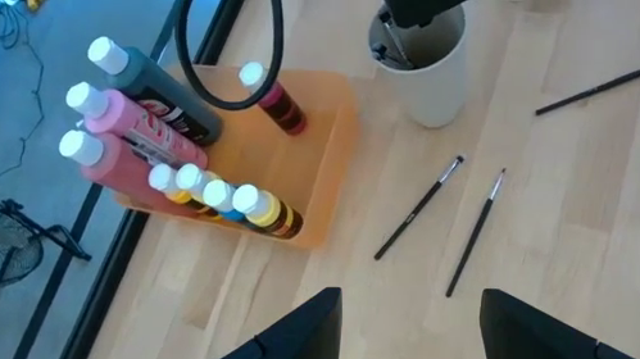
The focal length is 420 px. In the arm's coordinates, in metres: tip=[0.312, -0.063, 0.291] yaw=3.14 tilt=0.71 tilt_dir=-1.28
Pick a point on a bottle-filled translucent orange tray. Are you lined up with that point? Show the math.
Bottle-filled translucent orange tray: pixel (295, 166)
Going straight down, the gripper lands at: (463, 354)
Offset right in the picture ≈ -0.179 m
Offset up in the picture ≈ 0.219 m
Picture right, in the arm's axes = (cos(yaw), sin(yaw)) = (cos(3.14), sin(3.14)) = (-1.000, 0.002)
Picture up, in the arm's axes = (-sin(yaw), cos(yaw)) = (-0.002, -1.000)
Move = offset right × picture right + offset up × picture up = -0.179 × (-1.000, 0.002) + 0.219 × (-0.002, -1.000) = (0.179, -0.219) m
Target = tip + move = (0.312, -0.063) + (0.179, -0.219) = (0.491, -0.282) m
Length of the move = √(0.179² + (-0.219)²) = 0.283 m
Lined up (within 0.02 m)? 0.283 ≥ 0.02, so no
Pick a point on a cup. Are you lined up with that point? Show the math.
Cup: pixel (429, 86)
Going straight down, the gripper lands at: (463, 354)
Offset right in the picture ≈ -0.008 m
Offset up in the picture ≈ 0.221 m
Picture right, in the arm's axes = (cos(yaw), sin(yaw)) = (cos(3.14), sin(3.14)) = (-1.000, 0.002)
Picture up, in the arm's axes = (-sin(yaw), cos(yaw)) = (-0.002, -1.000)
Move = offset right × picture right + offset up × picture up = -0.008 × (-1.000, 0.002) + 0.221 × (-0.002, -1.000) = (0.008, -0.221) m
Target = tip + move = (0.312, -0.063) + (0.008, -0.221) = (0.320, -0.284) m
Length of the move = √(0.008² + (-0.221)²) = 0.221 m
Lined up (within 0.02 m)? 0.221 ≥ 0.02, so no
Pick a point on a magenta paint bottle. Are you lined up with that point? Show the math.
Magenta paint bottle: pixel (116, 116)
Going straight down, the gripper lands at: (463, 354)
Offset right in the picture ≈ -0.311 m
Offset up in the picture ≈ 0.224 m
Picture right, in the arm's axes = (cos(yaw), sin(yaw)) = (cos(3.14), sin(3.14)) = (-1.000, 0.002)
Picture up, in the arm's axes = (-sin(yaw), cos(yaw)) = (-0.002, -1.000)
Move = offset right × picture right + offset up × picture up = -0.311 × (-1.000, 0.002) + 0.224 × (-0.002, -1.000) = (0.311, -0.225) m
Target = tip + move = (0.312, -0.063) + (0.311, -0.225) = (0.623, -0.288) m
Length of the move = √(0.311² + (-0.225)²) = 0.384 m
Lined up (within 0.02 m)? 0.384 ≥ 0.02, so no
